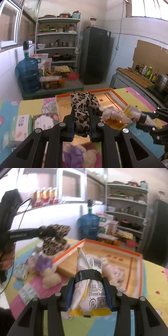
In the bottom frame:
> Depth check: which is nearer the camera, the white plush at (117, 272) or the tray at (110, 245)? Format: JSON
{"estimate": "white plush"}
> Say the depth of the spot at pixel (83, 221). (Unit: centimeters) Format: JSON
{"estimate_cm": 100.2}
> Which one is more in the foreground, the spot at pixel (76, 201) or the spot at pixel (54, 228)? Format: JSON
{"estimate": "spot at pixel (54, 228)"}
